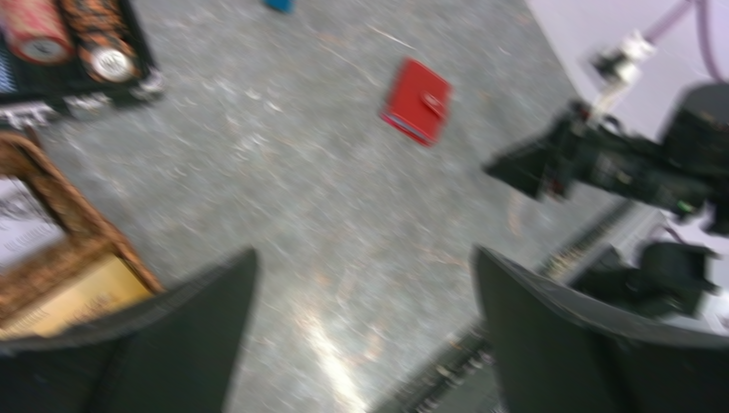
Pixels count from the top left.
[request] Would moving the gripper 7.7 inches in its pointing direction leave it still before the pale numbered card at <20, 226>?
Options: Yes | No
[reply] No
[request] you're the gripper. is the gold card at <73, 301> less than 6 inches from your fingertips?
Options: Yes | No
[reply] No
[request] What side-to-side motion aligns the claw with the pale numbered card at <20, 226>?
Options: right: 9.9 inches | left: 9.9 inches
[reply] left: 9.9 inches
